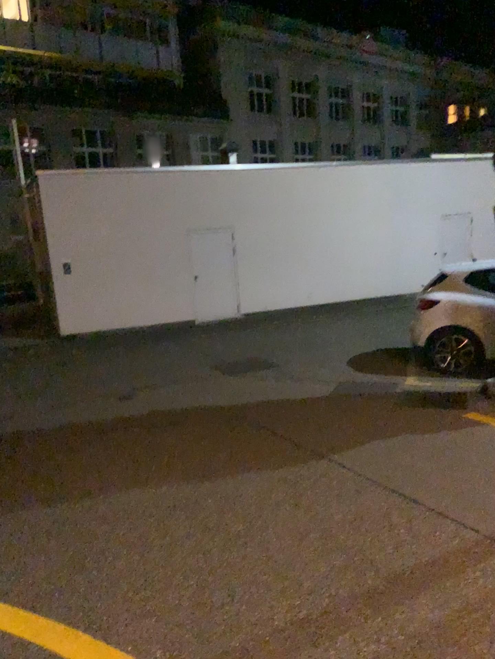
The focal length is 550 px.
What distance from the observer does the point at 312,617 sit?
2.66 meters

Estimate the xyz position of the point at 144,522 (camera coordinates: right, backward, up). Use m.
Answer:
(-0.68, -3.69, -1.34)

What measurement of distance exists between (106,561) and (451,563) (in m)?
1.97

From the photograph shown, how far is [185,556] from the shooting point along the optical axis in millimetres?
3254

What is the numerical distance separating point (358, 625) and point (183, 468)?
2.25 metres

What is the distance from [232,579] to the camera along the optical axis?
9.83 feet

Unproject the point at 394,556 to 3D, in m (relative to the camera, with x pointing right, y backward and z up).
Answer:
(0.83, -3.07, -1.31)

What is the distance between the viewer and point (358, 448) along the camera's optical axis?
15.2 ft

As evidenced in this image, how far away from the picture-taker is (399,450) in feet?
14.8

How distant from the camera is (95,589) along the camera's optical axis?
3.02m

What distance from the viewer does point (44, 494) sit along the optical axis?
4.24 meters

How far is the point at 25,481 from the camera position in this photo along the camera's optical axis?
177 inches

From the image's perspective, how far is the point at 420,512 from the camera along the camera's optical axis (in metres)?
3.52

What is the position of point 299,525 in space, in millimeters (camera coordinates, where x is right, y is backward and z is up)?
(334, -3488, -1287)
